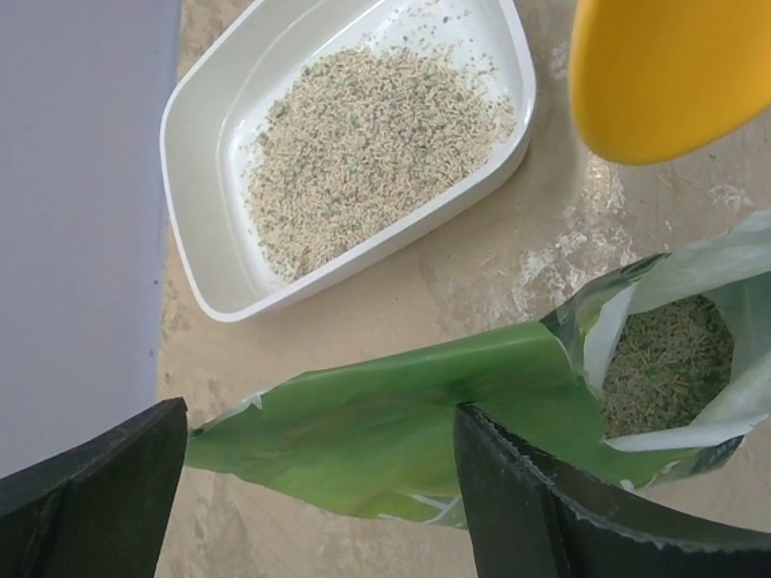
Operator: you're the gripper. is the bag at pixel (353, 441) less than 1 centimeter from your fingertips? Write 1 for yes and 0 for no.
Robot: 0
